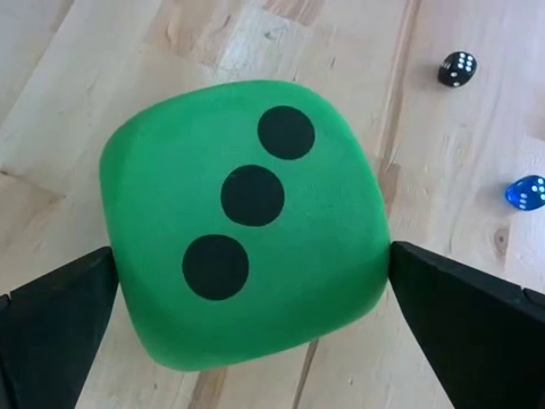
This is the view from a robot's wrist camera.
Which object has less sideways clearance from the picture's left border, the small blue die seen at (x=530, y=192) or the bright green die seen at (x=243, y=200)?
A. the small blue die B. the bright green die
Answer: B
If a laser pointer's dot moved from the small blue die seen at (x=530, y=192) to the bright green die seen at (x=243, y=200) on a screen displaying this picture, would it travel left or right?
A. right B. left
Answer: B
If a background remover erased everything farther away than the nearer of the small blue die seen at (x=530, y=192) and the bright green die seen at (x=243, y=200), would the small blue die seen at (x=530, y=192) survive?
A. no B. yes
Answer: A
